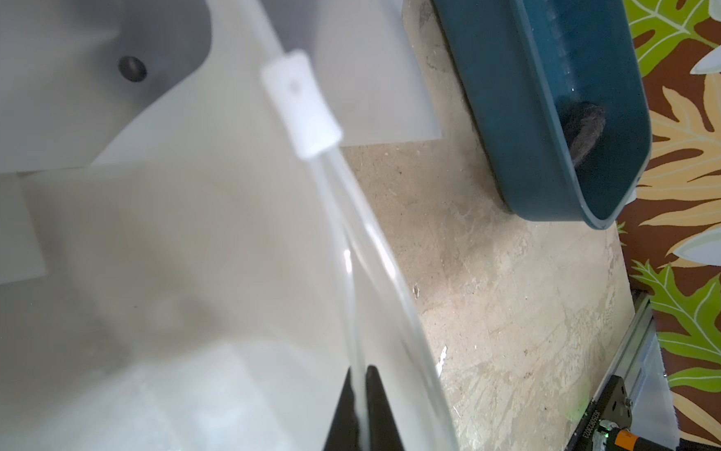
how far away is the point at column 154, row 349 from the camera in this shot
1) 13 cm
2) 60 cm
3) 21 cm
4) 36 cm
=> 1) 13 cm
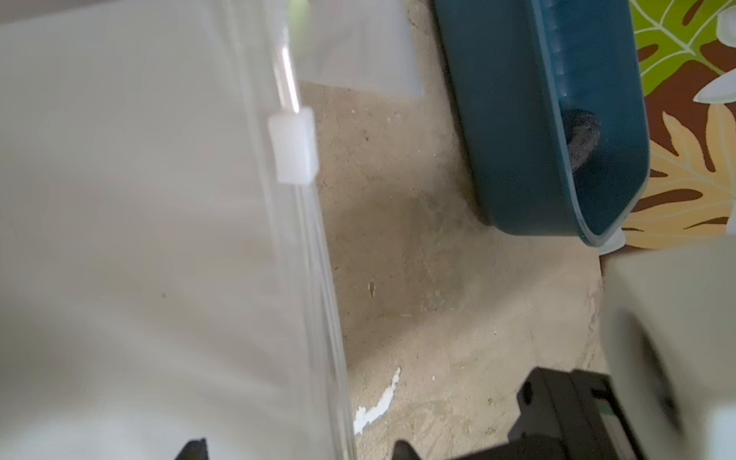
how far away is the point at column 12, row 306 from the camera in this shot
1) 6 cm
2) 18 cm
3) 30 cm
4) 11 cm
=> 4) 11 cm
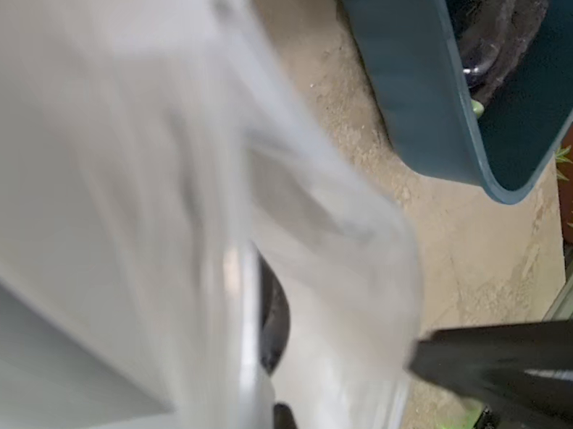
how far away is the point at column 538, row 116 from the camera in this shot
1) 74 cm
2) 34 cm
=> 2) 34 cm
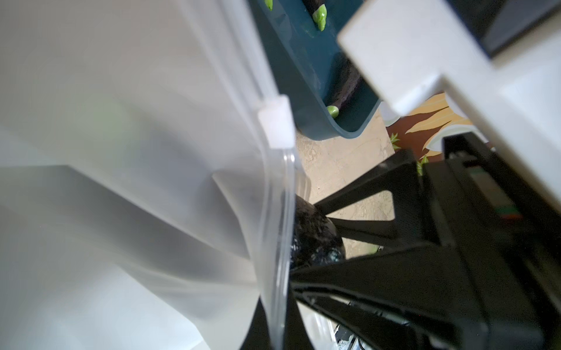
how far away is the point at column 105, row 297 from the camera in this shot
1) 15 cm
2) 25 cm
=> 1) 15 cm
